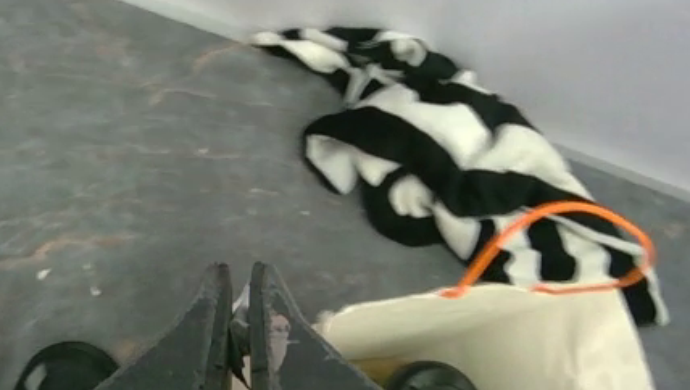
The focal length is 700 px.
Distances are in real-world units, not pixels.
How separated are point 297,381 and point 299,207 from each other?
2.120 ft

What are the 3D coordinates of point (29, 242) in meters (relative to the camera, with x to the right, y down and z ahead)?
(-0.277, 0.042, 0.582)

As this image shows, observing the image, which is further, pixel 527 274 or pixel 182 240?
pixel 527 274

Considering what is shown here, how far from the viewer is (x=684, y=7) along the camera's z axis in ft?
2.497

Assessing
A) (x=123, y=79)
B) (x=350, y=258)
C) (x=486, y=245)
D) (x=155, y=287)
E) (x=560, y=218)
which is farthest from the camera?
(x=560, y=218)

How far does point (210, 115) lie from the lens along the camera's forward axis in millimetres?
724

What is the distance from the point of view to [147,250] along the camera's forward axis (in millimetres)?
632

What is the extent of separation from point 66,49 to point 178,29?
0.418 feet

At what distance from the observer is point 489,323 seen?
1.831ft

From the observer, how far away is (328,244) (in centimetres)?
72.8

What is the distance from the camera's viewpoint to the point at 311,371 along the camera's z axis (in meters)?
0.088

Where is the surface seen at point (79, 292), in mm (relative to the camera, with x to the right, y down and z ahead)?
(-232, 86, 587)

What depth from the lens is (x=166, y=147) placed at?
0.683m

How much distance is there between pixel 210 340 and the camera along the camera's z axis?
9.7 cm

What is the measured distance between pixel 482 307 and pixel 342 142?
0.967ft

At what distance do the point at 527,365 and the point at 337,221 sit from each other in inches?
10.25

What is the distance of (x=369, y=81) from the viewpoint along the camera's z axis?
77.6 cm

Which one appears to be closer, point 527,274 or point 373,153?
point 373,153

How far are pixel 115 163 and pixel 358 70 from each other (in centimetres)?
29.4

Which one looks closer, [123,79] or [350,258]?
[123,79]

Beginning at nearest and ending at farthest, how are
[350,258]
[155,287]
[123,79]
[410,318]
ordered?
[410,318]
[155,287]
[123,79]
[350,258]

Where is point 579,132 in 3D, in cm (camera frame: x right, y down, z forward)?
(30.2, -8.2, 95.8)
